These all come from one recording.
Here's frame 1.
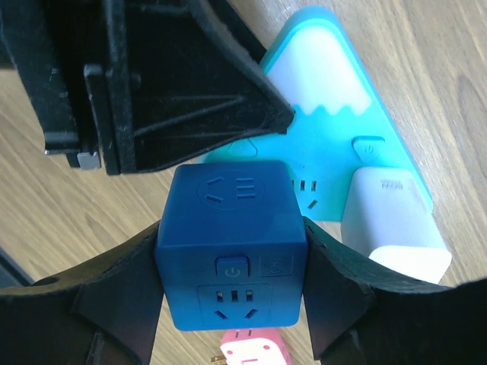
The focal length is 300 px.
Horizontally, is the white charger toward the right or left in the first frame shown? right
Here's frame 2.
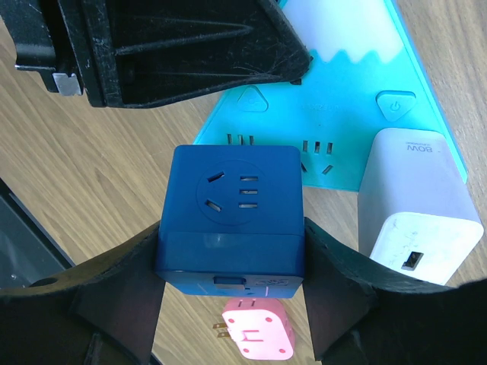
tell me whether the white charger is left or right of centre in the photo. right
